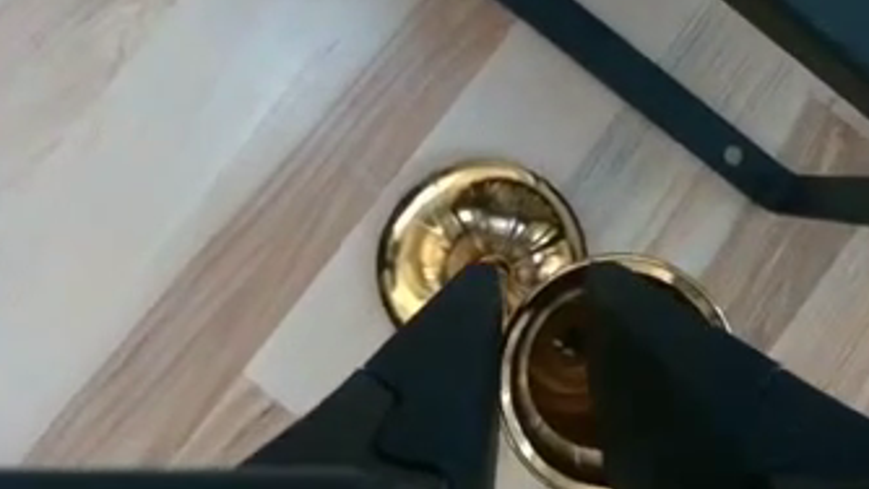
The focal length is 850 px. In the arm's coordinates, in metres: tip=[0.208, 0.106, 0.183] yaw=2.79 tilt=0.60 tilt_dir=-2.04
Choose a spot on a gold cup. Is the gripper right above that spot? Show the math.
Gold cup: pixel (576, 370)
Spot straight below the gripper: (549, 307)
Gap right in the image ≈ 0.004 m
Gap up in the image ≈ -0.007 m
Image right, in the arm's axes = (cos(yaw), sin(yaw)) = (cos(2.79), sin(2.79)) = (-0.939, 0.344)
Image up, in the arm's axes = (-sin(yaw), cos(yaw)) = (-0.344, -0.939)
Move = gap right × image right + gap up × image up = 0.004 × (-0.939, 0.344) + (-0.007) × (-0.344, -0.939) = (-0.001, 0.008) m
New position = tip + move = (0.208, 0.106) + (-0.001, 0.008) = (0.207, 0.114) m
Distance to move = √((-0.001)² + 0.008²) = 0.008 m
Lined up (within 0.02 m)? 0.008 < 0.02, so yes
